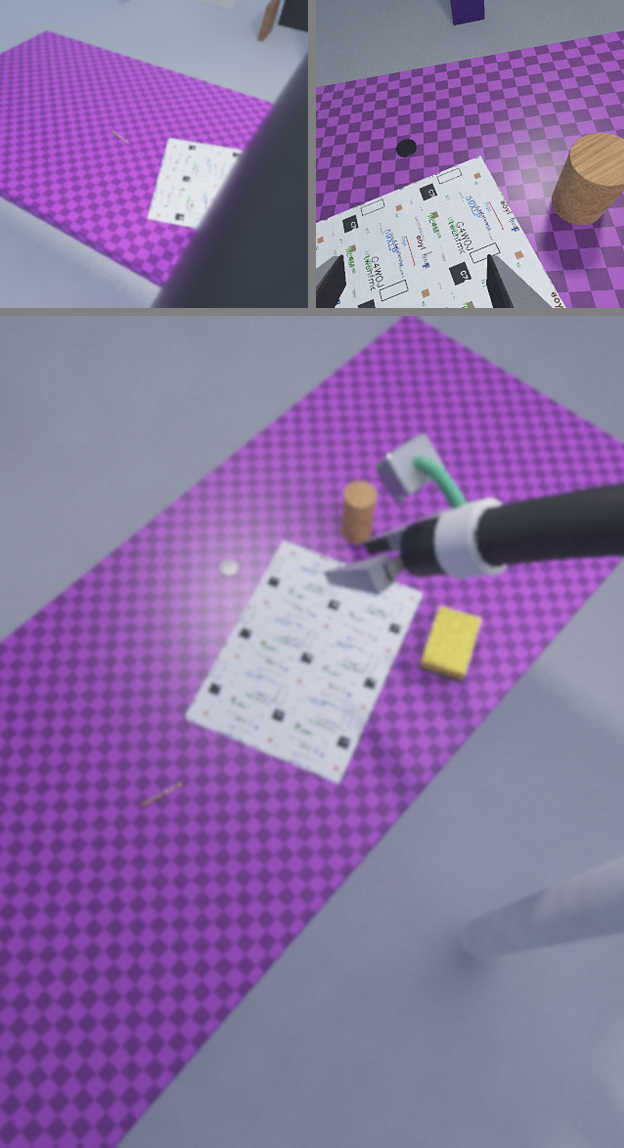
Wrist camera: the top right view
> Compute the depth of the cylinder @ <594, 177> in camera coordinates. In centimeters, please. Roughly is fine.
20 centimeters
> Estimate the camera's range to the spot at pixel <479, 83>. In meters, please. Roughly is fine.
0.37 meters
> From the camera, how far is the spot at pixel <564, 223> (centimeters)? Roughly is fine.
26 centimeters
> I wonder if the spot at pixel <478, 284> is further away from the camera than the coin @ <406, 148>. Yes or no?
No
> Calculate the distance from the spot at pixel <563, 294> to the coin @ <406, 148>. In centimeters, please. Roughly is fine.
21 centimeters
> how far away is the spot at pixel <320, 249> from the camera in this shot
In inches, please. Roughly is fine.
10 inches
